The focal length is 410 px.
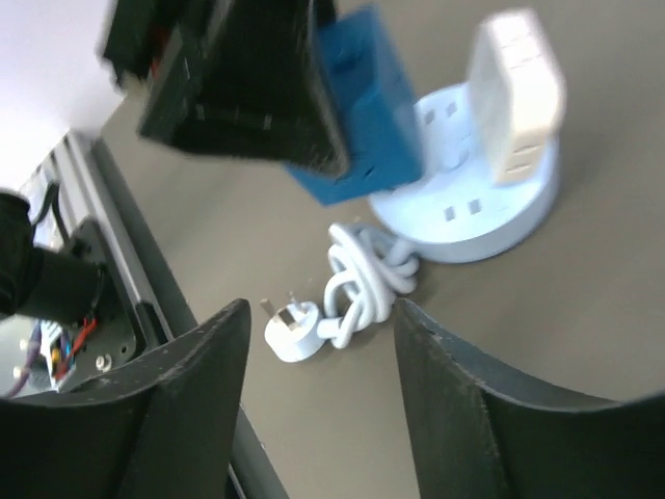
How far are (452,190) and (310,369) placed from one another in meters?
0.137

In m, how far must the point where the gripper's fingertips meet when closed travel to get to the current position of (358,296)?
0.083

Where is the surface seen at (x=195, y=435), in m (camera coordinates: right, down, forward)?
(-0.029, 0.039, 0.086)

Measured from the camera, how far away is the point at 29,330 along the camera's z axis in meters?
0.448

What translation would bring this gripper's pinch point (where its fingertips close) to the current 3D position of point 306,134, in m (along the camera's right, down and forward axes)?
(-0.006, -0.065, 0.007)

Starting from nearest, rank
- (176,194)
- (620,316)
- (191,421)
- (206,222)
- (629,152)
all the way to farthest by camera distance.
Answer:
1. (191,421)
2. (620,316)
3. (629,152)
4. (206,222)
5. (176,194)

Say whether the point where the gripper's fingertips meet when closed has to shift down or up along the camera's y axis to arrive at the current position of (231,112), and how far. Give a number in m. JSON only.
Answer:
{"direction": "up", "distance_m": 0.068}

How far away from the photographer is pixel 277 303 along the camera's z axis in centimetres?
28.4

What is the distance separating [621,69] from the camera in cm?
22.0

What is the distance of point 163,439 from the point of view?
0.069m

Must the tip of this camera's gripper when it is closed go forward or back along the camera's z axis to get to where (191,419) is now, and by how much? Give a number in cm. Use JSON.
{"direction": "back", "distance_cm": 6.5}

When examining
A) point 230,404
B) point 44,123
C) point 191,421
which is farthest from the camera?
point 44,123

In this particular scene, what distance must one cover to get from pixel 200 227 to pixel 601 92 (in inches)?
11.89

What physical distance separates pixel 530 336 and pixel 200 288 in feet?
0.794

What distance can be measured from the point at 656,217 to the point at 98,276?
414mm

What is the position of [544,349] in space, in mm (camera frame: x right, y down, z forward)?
(102, 46, 194)

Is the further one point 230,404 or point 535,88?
point 535,88

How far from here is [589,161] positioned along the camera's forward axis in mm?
212

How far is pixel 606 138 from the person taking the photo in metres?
0.212

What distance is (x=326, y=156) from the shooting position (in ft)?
0.553

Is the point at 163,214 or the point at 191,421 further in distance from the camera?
the point at 163,214

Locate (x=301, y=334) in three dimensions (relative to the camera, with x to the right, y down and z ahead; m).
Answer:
(-0.018, 0.047, 0.237)

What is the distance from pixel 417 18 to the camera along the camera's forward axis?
0.308 meters

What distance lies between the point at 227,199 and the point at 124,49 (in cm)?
22.6

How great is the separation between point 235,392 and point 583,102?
0.768 feet

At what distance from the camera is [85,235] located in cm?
42.3
